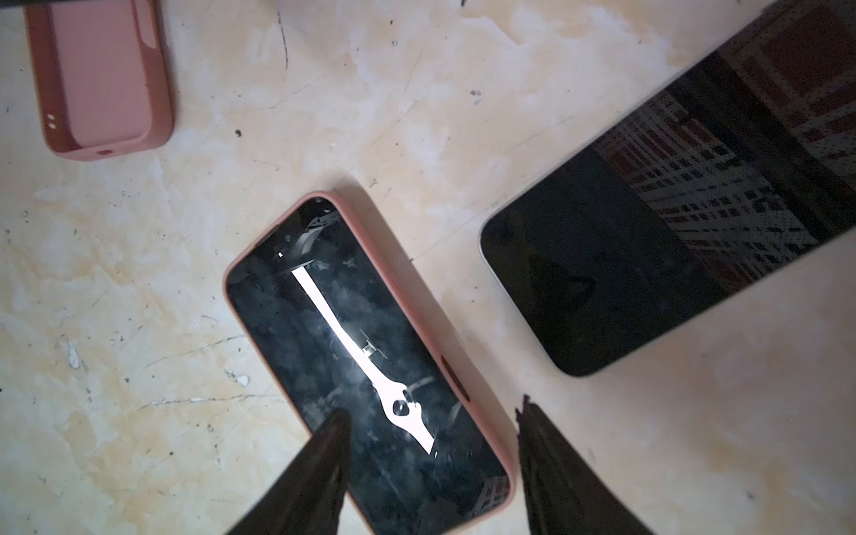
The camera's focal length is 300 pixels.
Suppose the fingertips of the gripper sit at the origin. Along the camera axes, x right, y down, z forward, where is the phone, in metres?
(-0.042, -0.020, 0.039)
